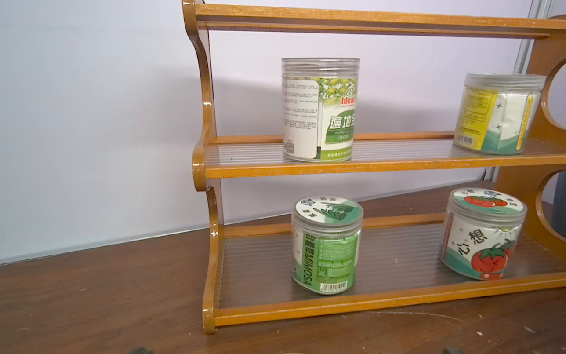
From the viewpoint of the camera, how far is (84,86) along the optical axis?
17.33 inches

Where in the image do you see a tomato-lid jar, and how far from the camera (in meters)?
[484, 238], 0.340 meters

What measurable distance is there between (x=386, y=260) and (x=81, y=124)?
476 millimetres

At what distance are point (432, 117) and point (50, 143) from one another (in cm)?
69.9

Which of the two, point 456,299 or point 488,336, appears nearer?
point 488,336

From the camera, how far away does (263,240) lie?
0.449 m

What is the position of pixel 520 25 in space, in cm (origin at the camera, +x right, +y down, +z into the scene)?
(26.3, -15.6, 32.2)

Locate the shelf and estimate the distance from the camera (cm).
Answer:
(395, 167), 30.9 cm

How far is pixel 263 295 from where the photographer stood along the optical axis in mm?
350

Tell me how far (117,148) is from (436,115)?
62.7cm

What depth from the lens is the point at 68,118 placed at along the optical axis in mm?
445

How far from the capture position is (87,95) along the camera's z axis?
44.4cm

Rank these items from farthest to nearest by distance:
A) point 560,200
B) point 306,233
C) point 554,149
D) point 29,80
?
1. point 560,200
2. point 29,80
3. point 554,149
4. point 306,233

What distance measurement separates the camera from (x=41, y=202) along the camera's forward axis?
1.521ft

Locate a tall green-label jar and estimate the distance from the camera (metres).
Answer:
(321, 109), 0.303 metres

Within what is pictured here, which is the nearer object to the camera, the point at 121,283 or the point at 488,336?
the point at 488,336

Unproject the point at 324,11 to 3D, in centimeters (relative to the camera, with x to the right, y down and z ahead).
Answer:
(4.1, -15.0, 29.2)

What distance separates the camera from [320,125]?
0.308m

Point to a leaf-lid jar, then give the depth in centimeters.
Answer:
[328, 248], 31.8 centimeters

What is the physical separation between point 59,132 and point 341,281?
44.1cm

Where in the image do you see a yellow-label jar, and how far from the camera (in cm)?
[499, 115], 34.1 cm

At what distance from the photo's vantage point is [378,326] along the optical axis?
0.317m
